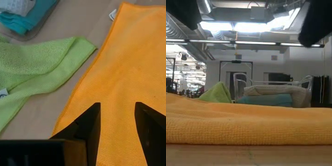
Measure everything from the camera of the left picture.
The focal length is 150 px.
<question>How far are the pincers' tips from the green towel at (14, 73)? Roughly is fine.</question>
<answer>~220 mm</answer>
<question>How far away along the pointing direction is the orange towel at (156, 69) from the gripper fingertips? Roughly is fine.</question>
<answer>~160 mm</answer>
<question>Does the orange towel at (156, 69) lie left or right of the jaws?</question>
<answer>right</answer>
